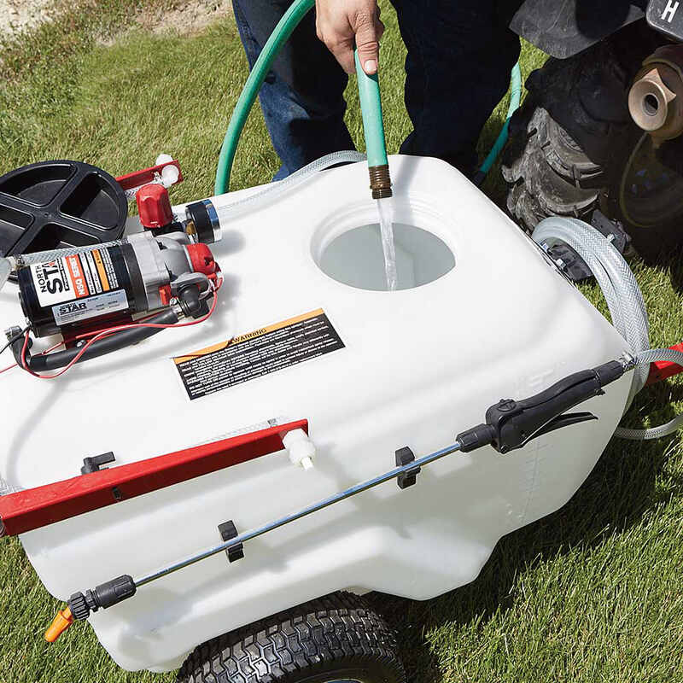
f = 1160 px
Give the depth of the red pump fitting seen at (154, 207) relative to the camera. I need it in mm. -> Maybe 1324 mm.
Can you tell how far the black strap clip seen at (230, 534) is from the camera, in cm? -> Depth: 117 cm.
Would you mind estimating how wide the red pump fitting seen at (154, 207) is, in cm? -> It measures about 5 cm.
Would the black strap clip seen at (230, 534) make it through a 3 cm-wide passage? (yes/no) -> yes
